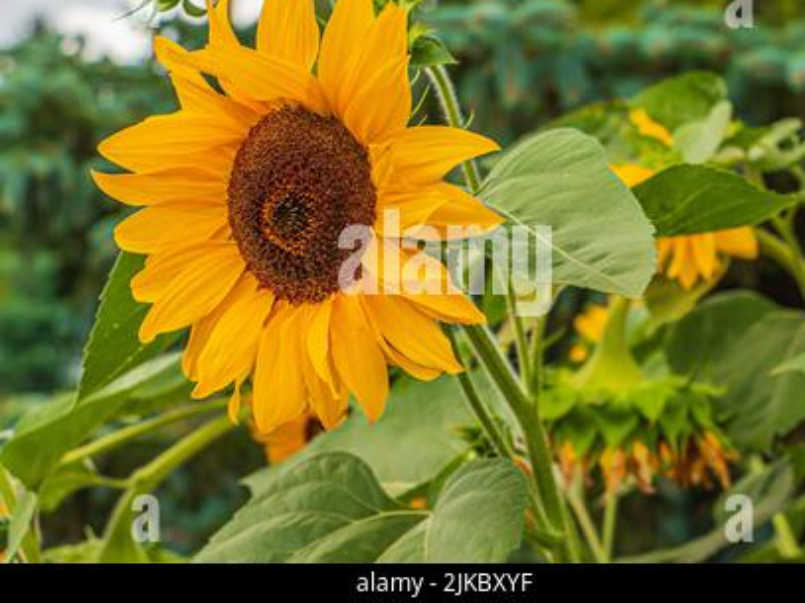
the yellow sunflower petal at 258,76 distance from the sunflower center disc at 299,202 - 7 cm.
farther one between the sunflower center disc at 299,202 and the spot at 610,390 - The spot at 610,390.
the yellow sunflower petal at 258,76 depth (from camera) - 102 cm.
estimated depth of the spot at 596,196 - 100 cm.
